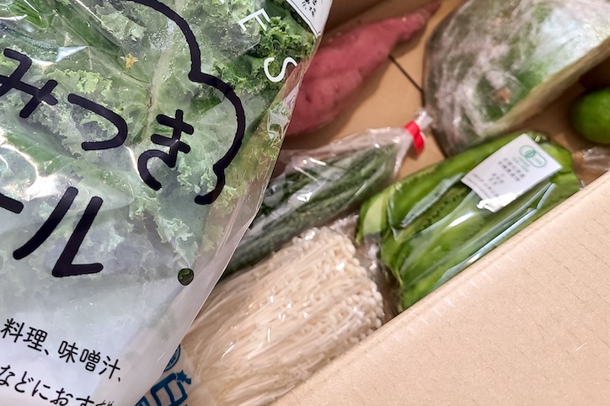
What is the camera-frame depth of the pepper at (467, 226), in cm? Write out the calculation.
Edges: (383, 268), (562, 146)
Actual span across the line of sight ~ 17.0 cm
Span in the image = sqrt((562 - 383)**2 + (268 - 146)**2) = 217 px
Focal length ~ 630 px
Depth = focal length * actual span / span in the image = 630 * 17.0 / 217 = 49.4 cm
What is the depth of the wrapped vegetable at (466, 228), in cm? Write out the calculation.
Edges: (380, 263), (559, 143)
Actual span across the line of sight ~ 16.9 cm
Span in the image = sqrt((559 - 380)**2 + (263 - 143)**2) = 216 px
Depth = focal length * actual span / span in the image = 630 * 16.9 / 216 = 49.3 cm
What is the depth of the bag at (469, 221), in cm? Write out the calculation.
Edges: (383, 268), (562, 146)
Actual span across the line of sight ~ 17.0 cm
Span in the image = sqrt((562 - 383)**2 + (268 - 146)**2) = 217 px
Depth = focal length * actual span / span in the image = 630 * 17.0 / 217 = 49.4 cm
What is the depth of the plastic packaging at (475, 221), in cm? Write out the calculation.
Edges: (382, 267), (564, 147)
Actual span across the line of sight ~ 17.2 cm
Span in the image = sqrt((564 - 382)**2 + (267 - 147)**2) = 218 px
Depth = focal length * actual span / span in the image = 630 * 17.2 / 218 = 49.7 cm
